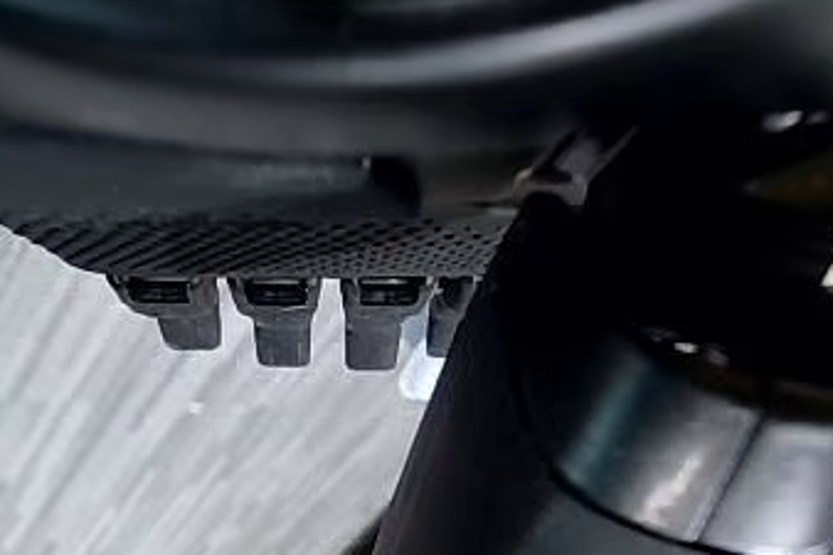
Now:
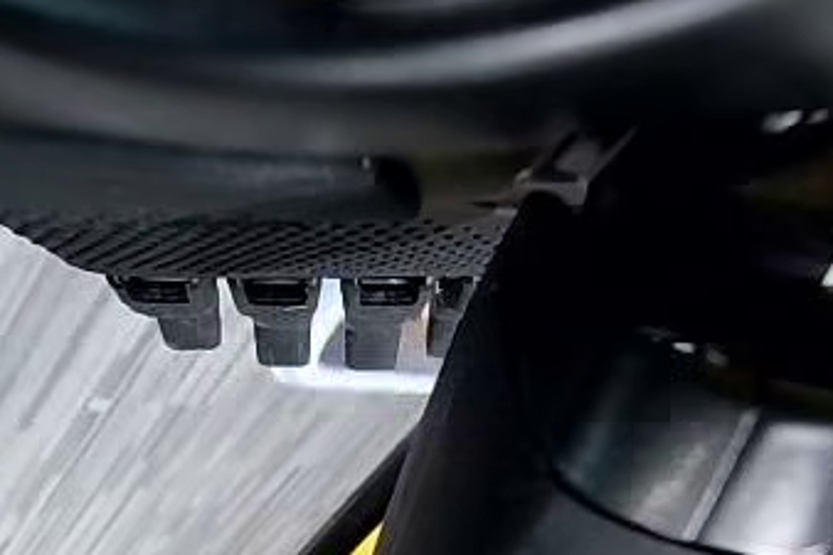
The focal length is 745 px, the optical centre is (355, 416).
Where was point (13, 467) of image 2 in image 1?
[121, 461]
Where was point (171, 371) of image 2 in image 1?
[254, 375]
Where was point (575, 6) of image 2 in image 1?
on the gripper
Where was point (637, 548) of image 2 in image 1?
on the gripper
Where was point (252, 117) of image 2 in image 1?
on the gripper
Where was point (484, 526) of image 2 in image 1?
on the gripper
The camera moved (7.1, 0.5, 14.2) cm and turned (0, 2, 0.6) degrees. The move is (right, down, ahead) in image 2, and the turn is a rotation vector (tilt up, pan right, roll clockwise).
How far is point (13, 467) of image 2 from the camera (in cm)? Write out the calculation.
In image 1: (121, 461)
Lens distortion: small
Without the rotation = (121, 461) rotated by (0, -2, -0.6) degrees = (93, 464)
Disparity in x = 93 - 13 = 80 px
Pixels from centre = 93 - 355 = -262 px
Depth = (focal length * move right - pixels from centre * move ahead) / disparity = (745 * 7.1 - (-262) * 14.2) / 80 = (5289.5 - (-3720.4)) / 80 = 9009.9 / 80 = 112.6 cm
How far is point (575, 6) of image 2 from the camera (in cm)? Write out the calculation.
In image 1: it moves with the camera, so can't triangulate
Depth: about 4.7 cm
